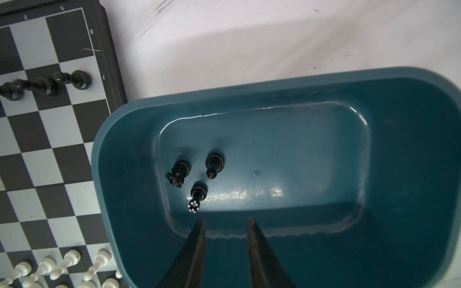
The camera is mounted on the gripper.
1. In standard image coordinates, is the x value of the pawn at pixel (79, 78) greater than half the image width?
no
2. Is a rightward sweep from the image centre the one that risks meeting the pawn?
no
